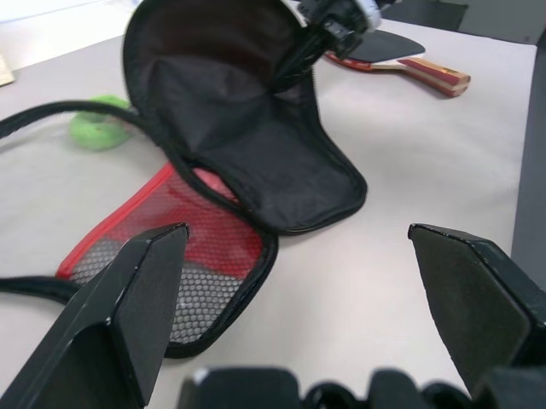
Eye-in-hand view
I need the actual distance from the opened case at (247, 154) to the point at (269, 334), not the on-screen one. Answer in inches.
About 6.4 inches
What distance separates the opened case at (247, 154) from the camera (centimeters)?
About 30.5 centimeters
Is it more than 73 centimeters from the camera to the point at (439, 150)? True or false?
False
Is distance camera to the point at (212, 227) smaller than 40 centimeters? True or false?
True
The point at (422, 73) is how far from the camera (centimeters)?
About 44.8 centimeters
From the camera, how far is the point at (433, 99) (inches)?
About 16.6 inches
